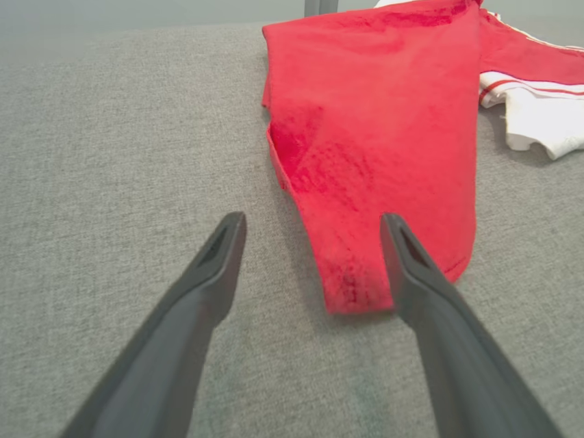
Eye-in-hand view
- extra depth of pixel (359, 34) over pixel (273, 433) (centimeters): 16.3
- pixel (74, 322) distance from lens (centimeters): 13.2
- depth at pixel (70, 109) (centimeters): 21.7
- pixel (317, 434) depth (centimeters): 11.7
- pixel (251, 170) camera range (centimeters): 18.5
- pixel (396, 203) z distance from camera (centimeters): 15.3
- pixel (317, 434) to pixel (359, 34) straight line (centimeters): 28.9
